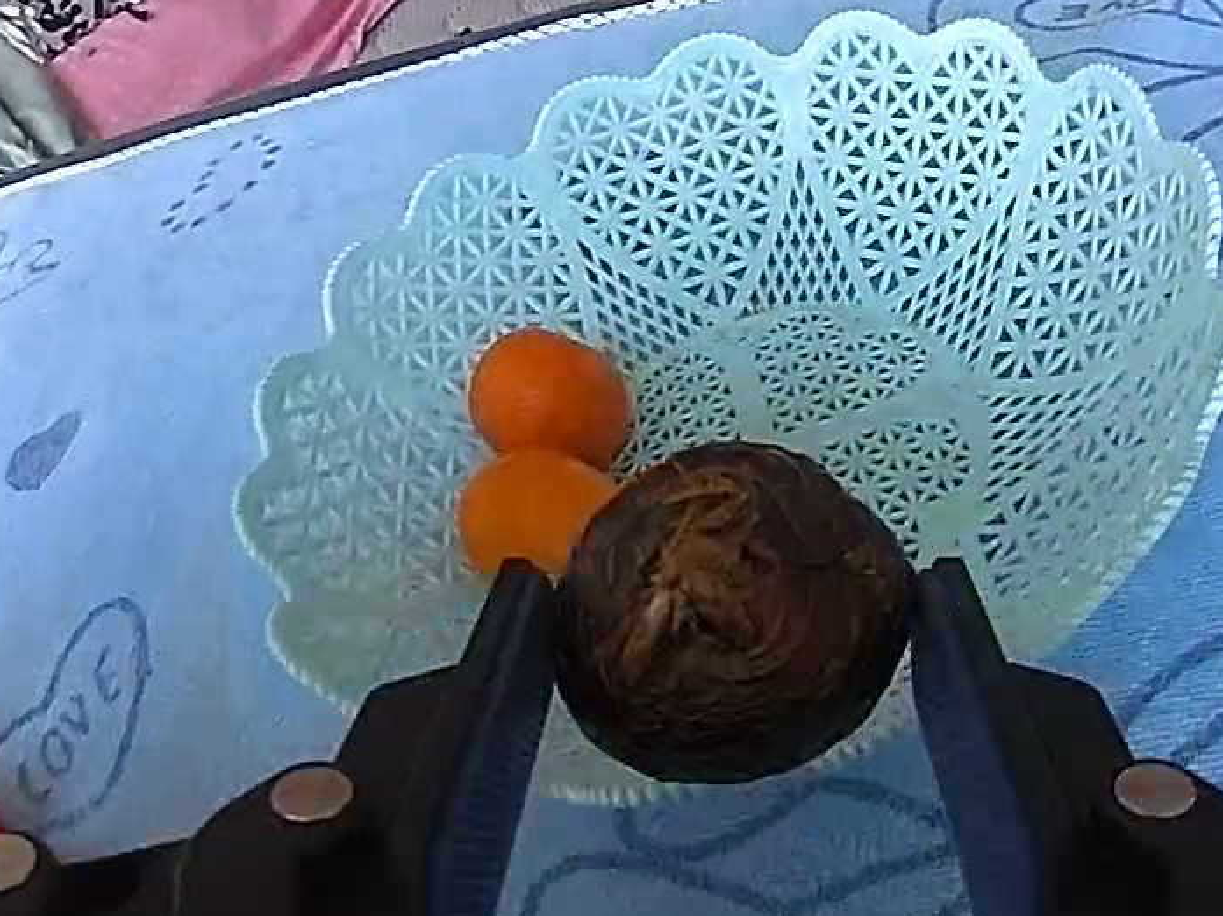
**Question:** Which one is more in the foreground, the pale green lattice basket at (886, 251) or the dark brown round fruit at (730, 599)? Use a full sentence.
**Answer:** Comparing the pale green lattice basket at (886, 251) and the dark brown round fruit at (730, 599), the smaller distance from the camera belongs to the dark brown round fruit.

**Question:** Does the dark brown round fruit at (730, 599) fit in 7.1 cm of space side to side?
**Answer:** yes

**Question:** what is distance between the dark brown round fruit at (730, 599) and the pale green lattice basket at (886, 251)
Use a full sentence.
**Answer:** The dark brown round fruit at (730, 599) and the pale green lattice basket at (886, 251) sit about 18.9 cm from each other.

